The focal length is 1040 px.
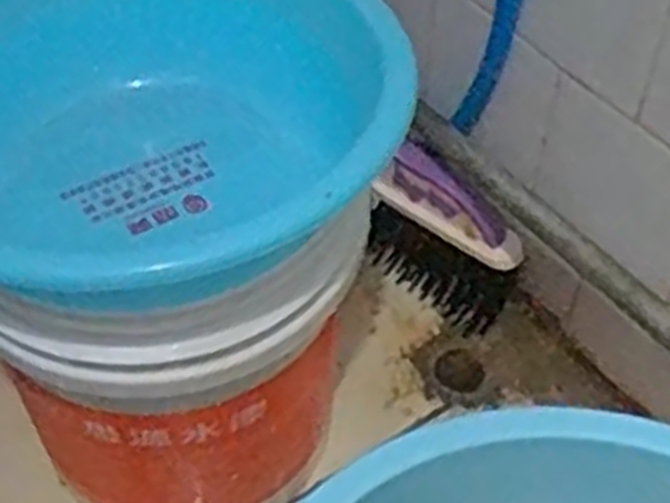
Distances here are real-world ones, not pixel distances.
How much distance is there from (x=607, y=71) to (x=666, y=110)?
55 millimetres

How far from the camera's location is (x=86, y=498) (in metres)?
0.872

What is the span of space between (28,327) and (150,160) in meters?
0.183

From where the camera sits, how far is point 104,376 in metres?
0.632

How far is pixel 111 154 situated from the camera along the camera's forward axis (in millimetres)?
740

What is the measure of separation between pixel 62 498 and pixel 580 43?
1.924ft

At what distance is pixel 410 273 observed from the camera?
105.0 centimetres

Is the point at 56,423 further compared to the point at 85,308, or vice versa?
the point at 56,423

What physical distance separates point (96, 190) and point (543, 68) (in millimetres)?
367

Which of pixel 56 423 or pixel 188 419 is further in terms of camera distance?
pixel 56 423

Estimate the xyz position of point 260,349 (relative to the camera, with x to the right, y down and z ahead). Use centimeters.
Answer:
(-4.7, 6.1, 65.2)

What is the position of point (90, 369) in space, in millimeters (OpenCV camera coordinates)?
(-151, 72, 629)

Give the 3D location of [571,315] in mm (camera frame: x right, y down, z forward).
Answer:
(214, 57, 989)

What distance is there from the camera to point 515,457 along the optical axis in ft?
1.839

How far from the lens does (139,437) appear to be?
72.6 cm

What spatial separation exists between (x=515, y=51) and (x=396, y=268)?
284 millimetres

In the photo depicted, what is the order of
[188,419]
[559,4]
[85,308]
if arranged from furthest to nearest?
1. [559,4]
2. [188,419]
3. [85,308]

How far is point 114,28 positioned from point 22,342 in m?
0.259

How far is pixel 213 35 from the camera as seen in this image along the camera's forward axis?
30.25 inches

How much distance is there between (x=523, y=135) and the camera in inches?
34.72

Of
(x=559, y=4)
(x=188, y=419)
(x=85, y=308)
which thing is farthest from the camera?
(x=559, y=4)

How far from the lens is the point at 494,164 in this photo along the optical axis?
0.917m

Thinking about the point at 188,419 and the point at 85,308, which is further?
the point at 188,419
